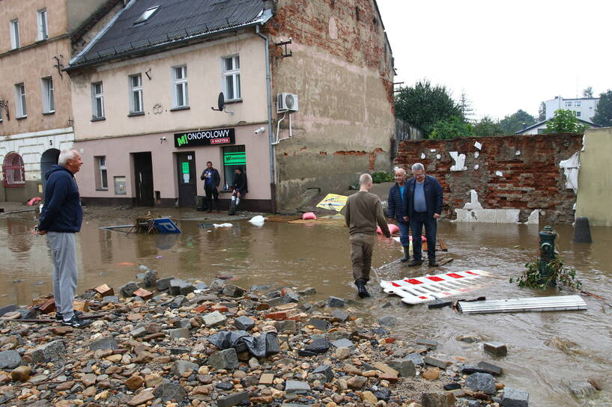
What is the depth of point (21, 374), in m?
4.14
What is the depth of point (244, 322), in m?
5.29
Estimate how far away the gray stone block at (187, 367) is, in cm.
429.9
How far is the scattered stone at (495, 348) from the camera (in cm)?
466.8
